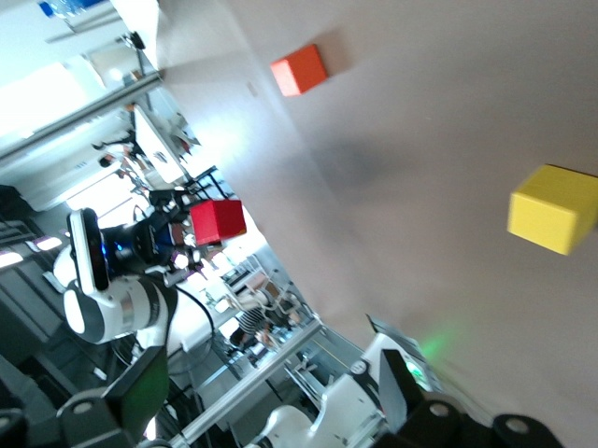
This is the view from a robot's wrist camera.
In the left-right direction, the yellow cube is displaced from the claw by 0.21 m right.
The in-plane displacement between the gripper axis and the small matte red block at (300, 70) amounts to 0.01 m right and 0.22 m up.
The camera sees the yellow cube at a depth of 0.28 m.
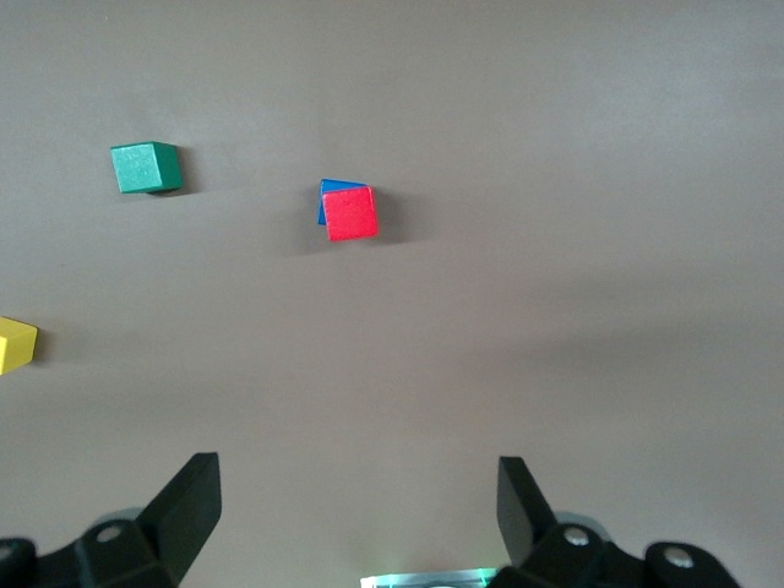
In the left-right direction, the small matte red block is displaced from the claw by 0.03 m left.
The camera sees the small matte red block at a depth of 0.47 m.
